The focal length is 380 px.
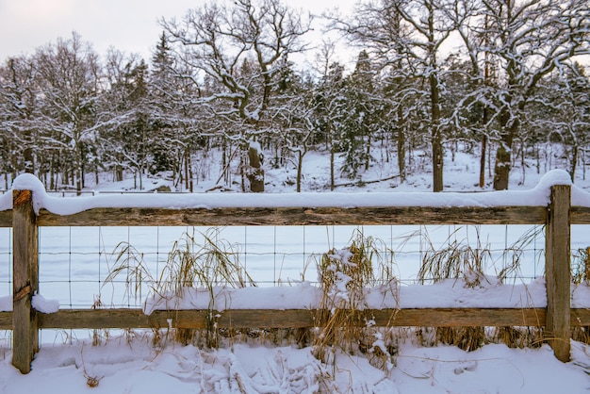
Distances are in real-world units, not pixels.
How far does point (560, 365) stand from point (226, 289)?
2.61m

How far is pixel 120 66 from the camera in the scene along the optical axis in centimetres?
3962

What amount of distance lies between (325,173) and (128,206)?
33.0 meters

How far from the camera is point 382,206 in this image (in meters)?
2.99

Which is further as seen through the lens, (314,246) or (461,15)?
(461,15)

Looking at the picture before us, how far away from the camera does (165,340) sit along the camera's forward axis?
9.97 ft

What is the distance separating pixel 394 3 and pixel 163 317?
19.3 m

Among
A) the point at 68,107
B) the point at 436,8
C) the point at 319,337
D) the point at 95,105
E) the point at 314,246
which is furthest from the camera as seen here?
the point at 95,105

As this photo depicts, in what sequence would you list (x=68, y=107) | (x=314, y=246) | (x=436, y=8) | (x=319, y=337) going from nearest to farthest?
(x=319, y=337)
(x=314, y=246)
(x=436, y=8)
(x=68, y=107)

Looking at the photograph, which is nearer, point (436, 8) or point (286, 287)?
point (286, 287)

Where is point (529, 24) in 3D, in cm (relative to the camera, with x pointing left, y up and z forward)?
(-1058, 777, 1736)

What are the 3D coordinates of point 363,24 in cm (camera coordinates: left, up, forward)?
(-334, 840, 1877)

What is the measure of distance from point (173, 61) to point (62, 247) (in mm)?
20026

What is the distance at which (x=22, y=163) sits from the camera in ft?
115

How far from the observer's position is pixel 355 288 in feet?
9.66

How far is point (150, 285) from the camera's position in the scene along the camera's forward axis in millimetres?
3264

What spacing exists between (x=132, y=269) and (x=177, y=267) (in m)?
0.44

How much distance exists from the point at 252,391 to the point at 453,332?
168 centimetres

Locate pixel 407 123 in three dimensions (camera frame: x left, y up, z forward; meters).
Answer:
(-6.25, 4.05, 21.31)

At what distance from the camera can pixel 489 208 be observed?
2990 mm

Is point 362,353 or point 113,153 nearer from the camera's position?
point 362,353

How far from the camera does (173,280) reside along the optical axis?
10.0 feet

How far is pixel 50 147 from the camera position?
25.3 metres
